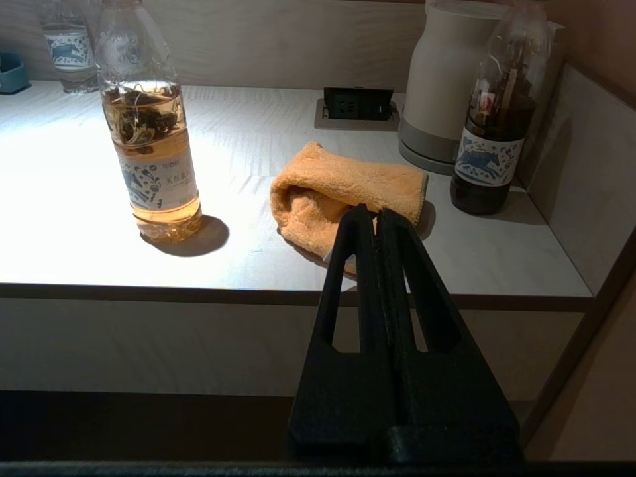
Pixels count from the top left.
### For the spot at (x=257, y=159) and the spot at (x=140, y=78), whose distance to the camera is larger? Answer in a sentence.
As for the spot at (x=257, y=159) and the spot at (x=140, y=78), the farther away is the spot at (x=257, y=159).

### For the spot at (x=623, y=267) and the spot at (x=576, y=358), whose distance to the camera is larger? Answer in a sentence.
As for the spot at (x=623, y=267) and the spot at (x=576, y=358), the farther away is the spot at (x=576, y=358).

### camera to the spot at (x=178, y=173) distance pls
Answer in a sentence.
The spot at (x=178, y=173) appears at a camera distance of 399 mm.

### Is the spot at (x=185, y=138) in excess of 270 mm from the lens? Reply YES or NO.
YES.

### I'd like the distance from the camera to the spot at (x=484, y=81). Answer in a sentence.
As far as I can tell, the spot at (x=484, y=81) is 396 mm from the camera.

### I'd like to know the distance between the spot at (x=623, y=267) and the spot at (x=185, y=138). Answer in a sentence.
Taking depth into account, the spot at (x=623, y=267) and the spot at (x=185, y=138) are 405 mm apart.

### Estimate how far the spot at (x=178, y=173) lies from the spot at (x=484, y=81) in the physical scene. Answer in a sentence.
The Euclidean distance from the spot at (x=484, y=81) to the spot at (x=178, y=173) measures 299 mm.

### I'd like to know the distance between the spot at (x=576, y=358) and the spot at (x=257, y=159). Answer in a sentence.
The actual distance between the spot at (x=576, y=358) and the spot at (x=257, y=159) is close to 441 mm.

